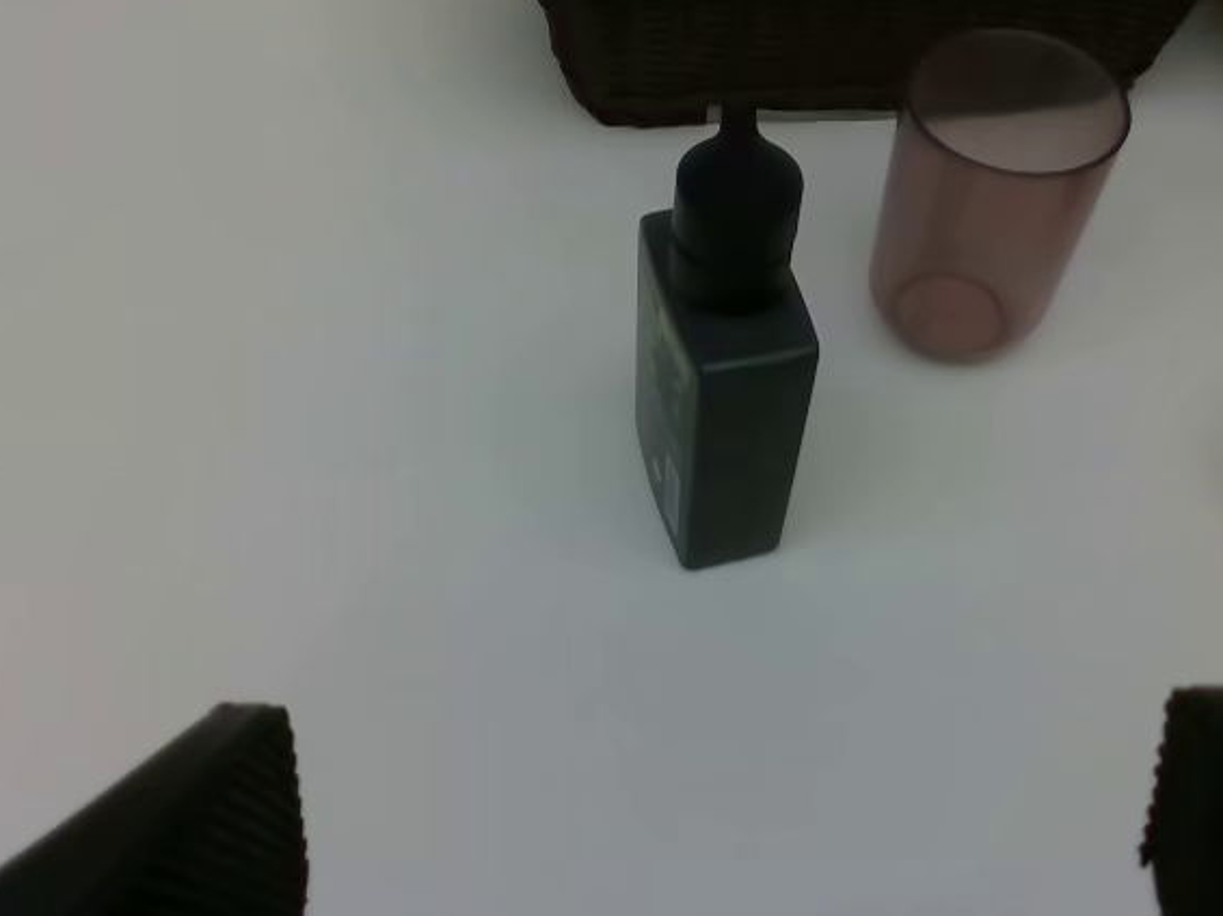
Determine whether the cup @ <992, 193> is narrower than 90mm.
[A] Yes [B] No
A
how far is the pump bottle @ <722, 379> from the cup @ <992, 193> in real life
[A] 113mm [B] 215mm
A
Give me the longest visible dimension of the cup @ <992, 193>.
[A] 51mm [B] 23mm [C] 112mm [D] 11mm
C
Between the pump bottle @ <722, 379> and the cup @ <992, 193>, what's closest to the camera?
[A] the pump bottle [B] the cup
A
